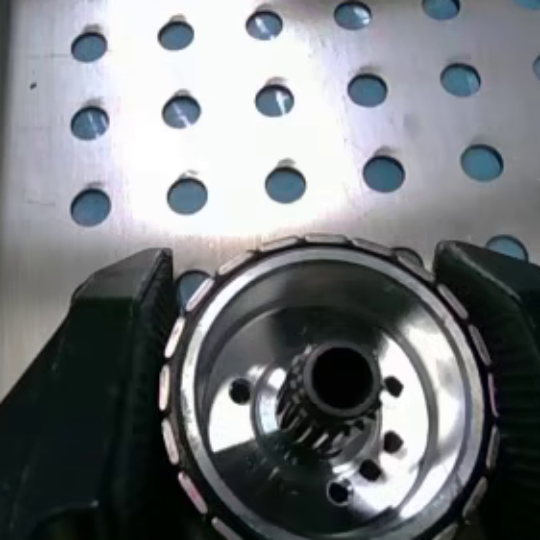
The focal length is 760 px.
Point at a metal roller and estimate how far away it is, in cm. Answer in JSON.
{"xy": [331, 402], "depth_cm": 7.7}
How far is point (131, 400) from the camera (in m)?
0.07
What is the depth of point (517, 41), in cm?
13.1
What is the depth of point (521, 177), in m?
0.12
